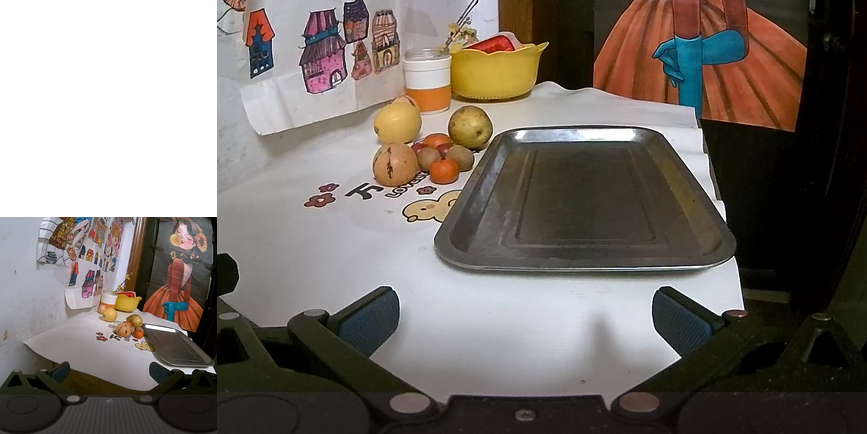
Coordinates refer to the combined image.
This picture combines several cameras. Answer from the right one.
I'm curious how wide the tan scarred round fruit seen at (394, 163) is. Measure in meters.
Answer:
0.044 meters.
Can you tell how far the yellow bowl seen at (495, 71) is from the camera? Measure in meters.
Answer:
0.650 meters.
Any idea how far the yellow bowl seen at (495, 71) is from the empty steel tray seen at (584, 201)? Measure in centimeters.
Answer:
40.0 centimeters.
